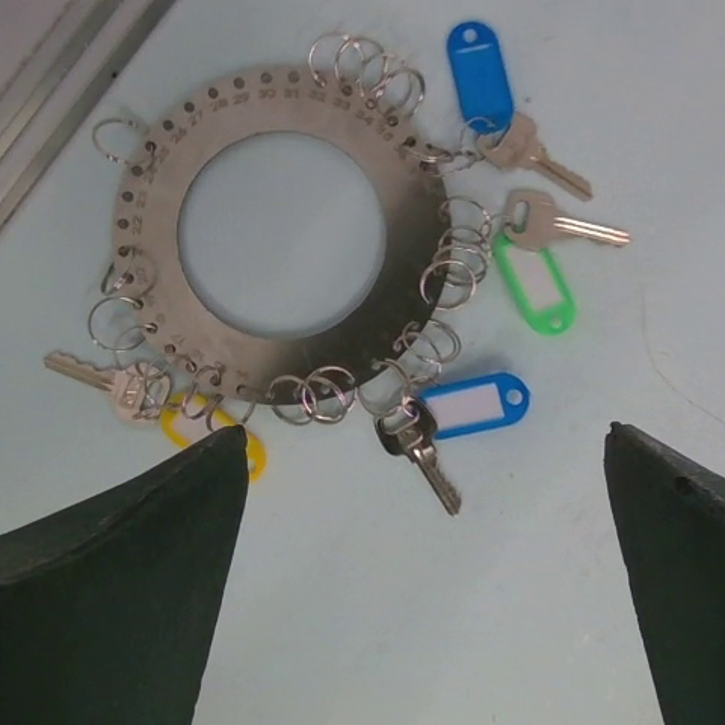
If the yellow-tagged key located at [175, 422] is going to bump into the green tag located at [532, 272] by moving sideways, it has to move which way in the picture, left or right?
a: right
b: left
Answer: a: right
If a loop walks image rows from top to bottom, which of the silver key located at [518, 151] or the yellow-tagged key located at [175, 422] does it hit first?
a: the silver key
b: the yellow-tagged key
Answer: a: the silver key
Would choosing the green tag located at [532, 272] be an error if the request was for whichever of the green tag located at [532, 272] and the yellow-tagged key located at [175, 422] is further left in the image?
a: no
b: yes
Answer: b: yes
